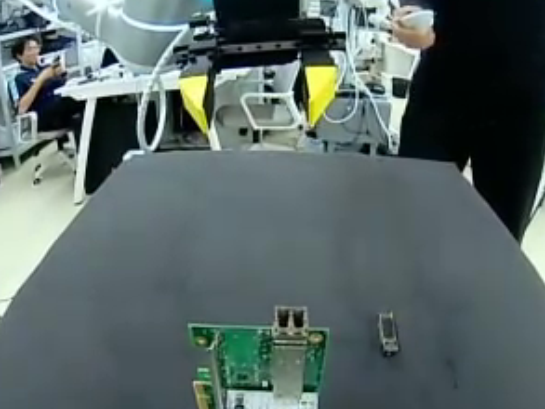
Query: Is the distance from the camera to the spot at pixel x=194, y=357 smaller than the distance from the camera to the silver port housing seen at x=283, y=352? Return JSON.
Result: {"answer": false}
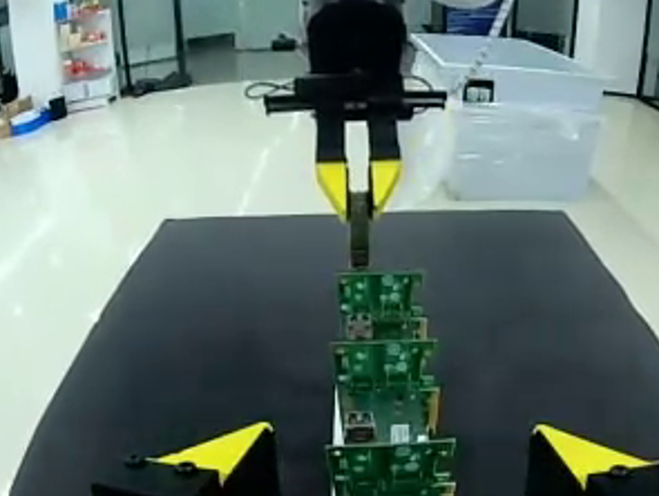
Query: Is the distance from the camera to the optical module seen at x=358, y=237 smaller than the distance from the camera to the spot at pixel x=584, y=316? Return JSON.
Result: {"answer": true}
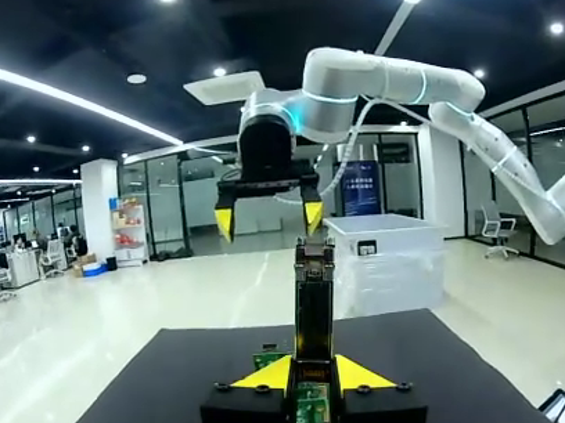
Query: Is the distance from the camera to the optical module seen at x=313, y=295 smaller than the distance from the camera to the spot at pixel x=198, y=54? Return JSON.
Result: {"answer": true}
